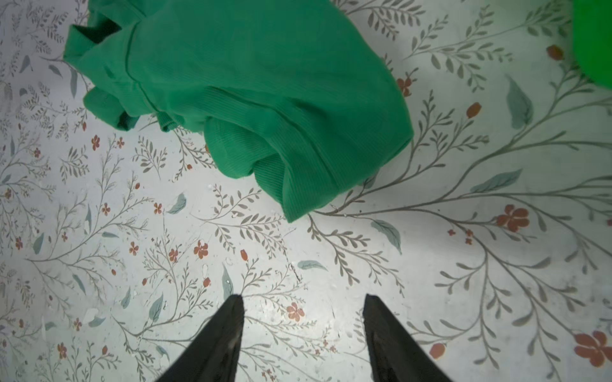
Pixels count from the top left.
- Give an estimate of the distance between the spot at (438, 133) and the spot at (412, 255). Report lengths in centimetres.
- about 8.1 cm
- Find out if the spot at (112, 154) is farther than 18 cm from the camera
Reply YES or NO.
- YES
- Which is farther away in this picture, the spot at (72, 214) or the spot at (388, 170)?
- the spot at (72, 214)
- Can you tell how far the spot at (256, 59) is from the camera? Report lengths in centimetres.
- about 13.3 cm
